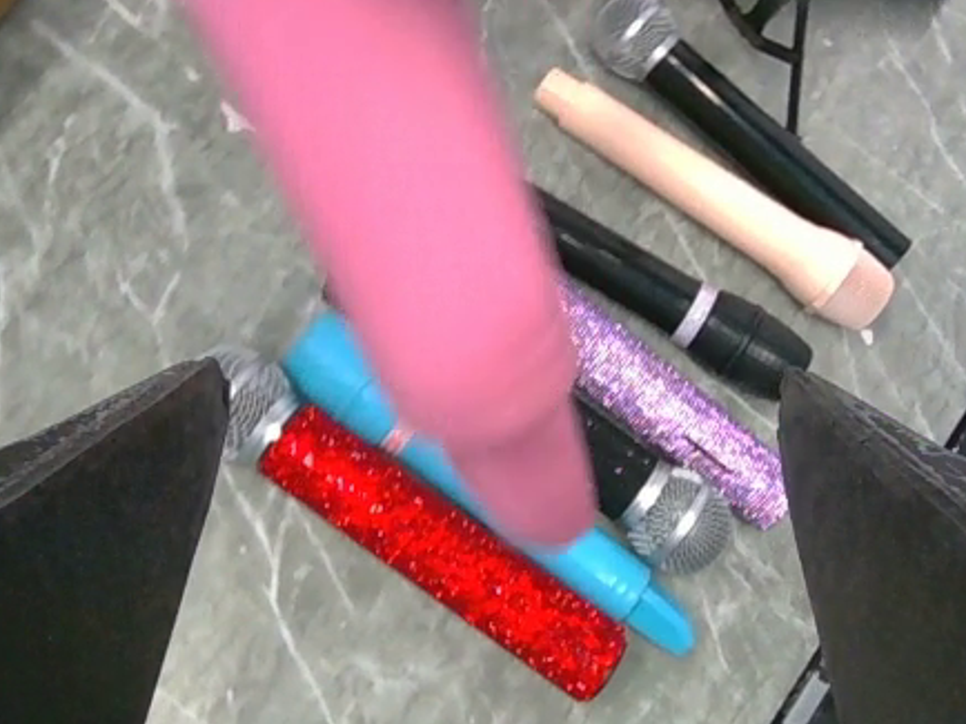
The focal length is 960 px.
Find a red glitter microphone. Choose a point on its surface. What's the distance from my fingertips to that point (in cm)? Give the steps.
Where the fingertips would meet: pixel (498, 388), depth ≈ 14.9 cm
Red glitter microphone: pixel (321, 464), depth ≈ 43.3 cm
Ahead = object depth − fingertip depth = 43.3 − 14.9 = 28.4 cm
Right of the fingertips ≈ -9.2 cm
Down from the fingertips ≈ 6.8 cm
Distance = √(ahead² + right² + down²) = √(28.4² + (-9.2)² + 6.8²) = 30.6 cm
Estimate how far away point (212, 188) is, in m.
0.512
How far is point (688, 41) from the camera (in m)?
0.636
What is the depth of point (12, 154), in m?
0.492
